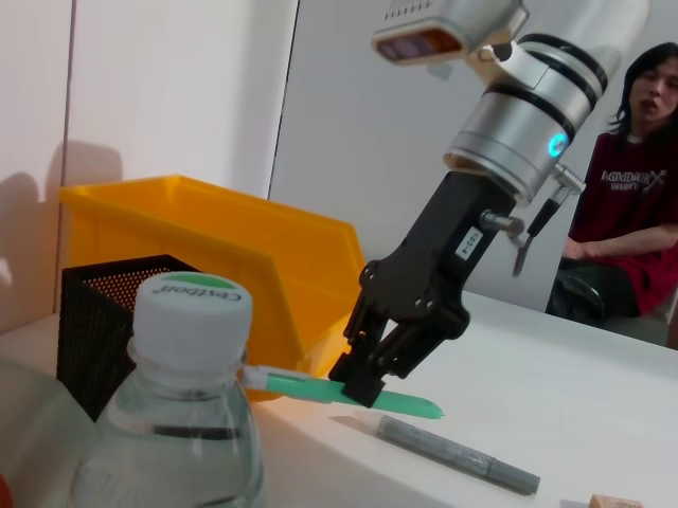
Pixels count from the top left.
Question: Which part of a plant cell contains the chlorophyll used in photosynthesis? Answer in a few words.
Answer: The chloroplasts

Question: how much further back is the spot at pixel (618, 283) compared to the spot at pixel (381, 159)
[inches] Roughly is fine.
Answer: 39 inches

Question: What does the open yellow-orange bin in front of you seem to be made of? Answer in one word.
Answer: Plastic

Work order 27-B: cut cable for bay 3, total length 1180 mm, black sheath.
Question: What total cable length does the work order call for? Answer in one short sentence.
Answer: The work order calls for a total cable length of 1180 mm.

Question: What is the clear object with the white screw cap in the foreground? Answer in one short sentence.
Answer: It is a bottle.

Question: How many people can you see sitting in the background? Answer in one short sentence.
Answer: There is one person sitting in the background.

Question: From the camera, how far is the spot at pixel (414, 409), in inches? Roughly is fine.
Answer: 16 inches

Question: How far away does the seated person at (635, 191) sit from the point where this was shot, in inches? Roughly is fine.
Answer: 79 inches

